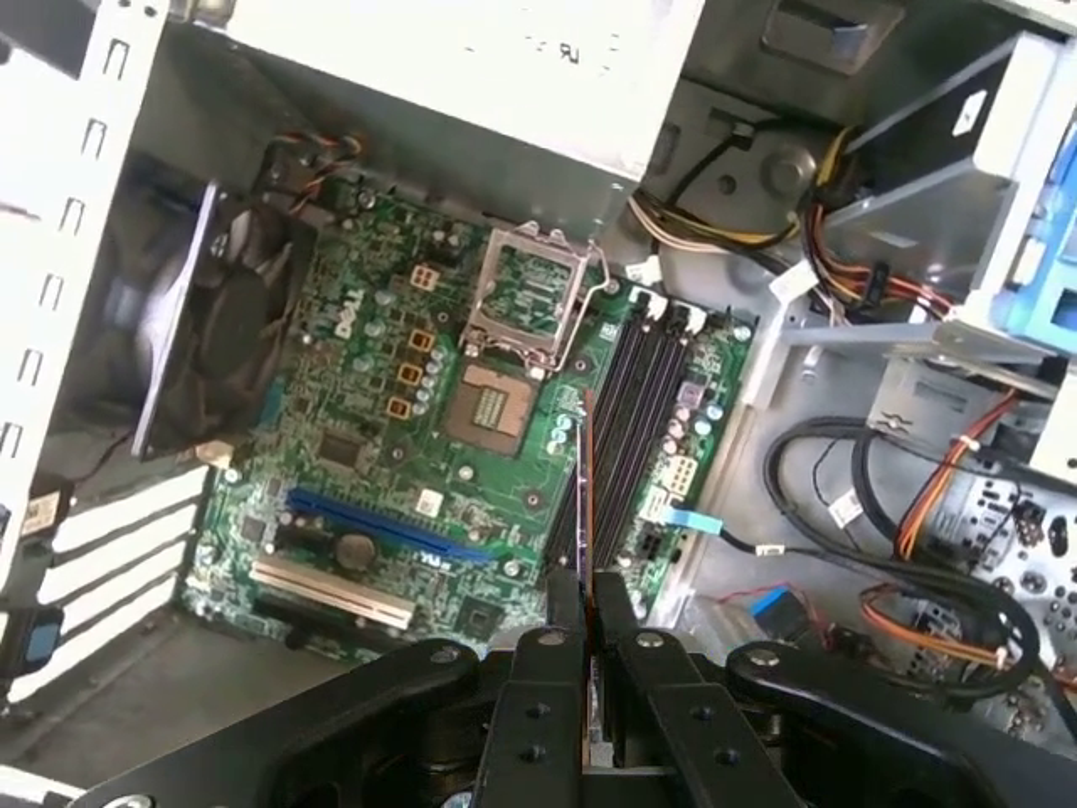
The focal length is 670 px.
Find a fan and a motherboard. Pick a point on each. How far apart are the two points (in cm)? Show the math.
Fan: at (192, 298), depth ~ 20.9 cm
Motherboard: at (394, 509), depth ~ 35.4 cm
Offset across the image ~ 9.4 cm
Depth offset = 35.4 - 20.9 = 14.5 cm
Straight-line distance = sqrt(offset across the image**2 + depth offset**2) = sqrt(9.4**2 + 14.5**2) = 17.3 cm
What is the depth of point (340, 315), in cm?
34.3
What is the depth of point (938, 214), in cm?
24.2
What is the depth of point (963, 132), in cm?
20.9
